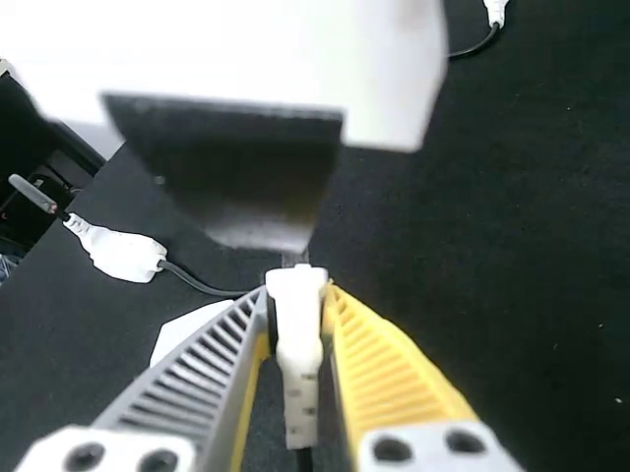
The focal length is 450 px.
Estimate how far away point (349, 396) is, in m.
0.09
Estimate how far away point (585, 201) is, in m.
0.20
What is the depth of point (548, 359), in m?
0.17
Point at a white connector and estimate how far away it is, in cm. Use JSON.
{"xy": [297, 365], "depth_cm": 10.9}
